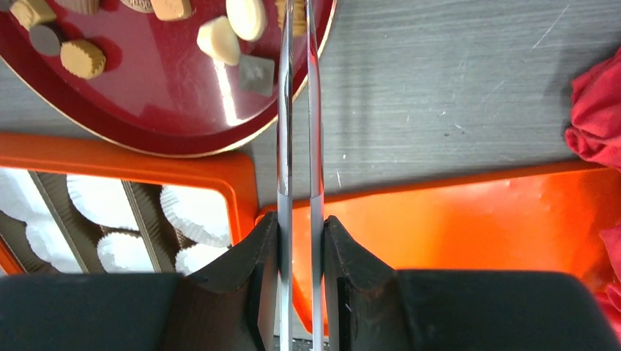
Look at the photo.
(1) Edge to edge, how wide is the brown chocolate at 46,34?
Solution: The width of the brown chocolate at 46,34 is 2.7 cm.
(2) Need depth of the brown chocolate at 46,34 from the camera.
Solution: The brown chocolate at 46,34 is at a depth of 25.5 cm.
